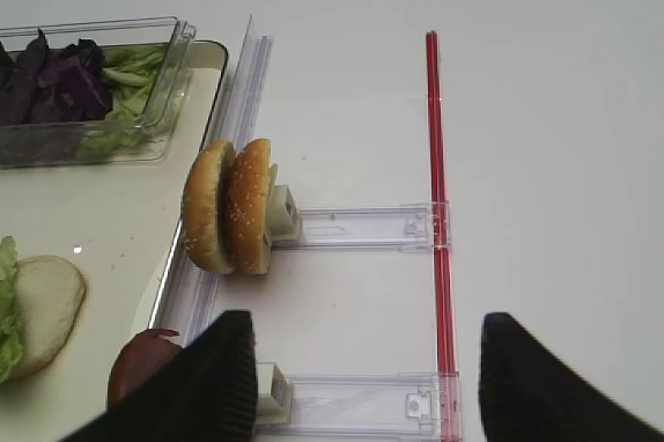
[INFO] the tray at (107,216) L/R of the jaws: Left
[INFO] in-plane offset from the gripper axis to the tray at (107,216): Left by 20.2 cm; down by 10.2 cm
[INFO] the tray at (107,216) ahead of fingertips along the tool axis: 30.8 cm
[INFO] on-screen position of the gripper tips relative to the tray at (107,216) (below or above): Below
